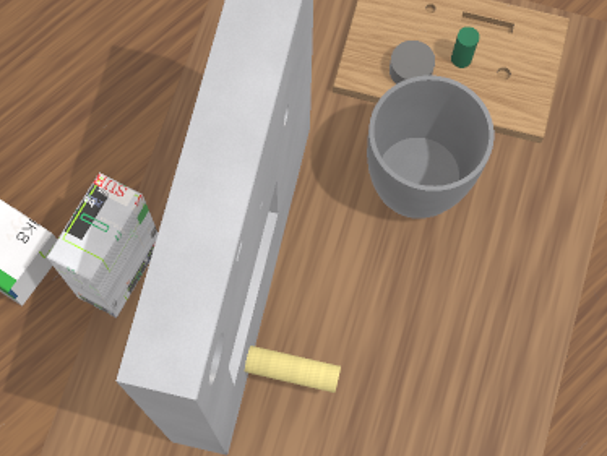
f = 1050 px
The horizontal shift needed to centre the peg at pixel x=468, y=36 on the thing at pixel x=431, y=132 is 3 inches.
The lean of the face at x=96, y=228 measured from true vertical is 90°.
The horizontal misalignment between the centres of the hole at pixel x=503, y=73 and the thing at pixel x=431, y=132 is 3 inches.
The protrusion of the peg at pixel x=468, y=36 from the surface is 1 inch.
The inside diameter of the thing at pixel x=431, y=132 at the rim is 2 inches.
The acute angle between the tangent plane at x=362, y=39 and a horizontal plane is 0°.
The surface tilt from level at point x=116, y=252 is 89°.
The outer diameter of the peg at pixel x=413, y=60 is 1 inch.
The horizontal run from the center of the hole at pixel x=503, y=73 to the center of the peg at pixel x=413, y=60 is 2 inches.
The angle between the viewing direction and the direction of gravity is 19°.
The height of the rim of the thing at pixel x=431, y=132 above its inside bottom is 2 inches.
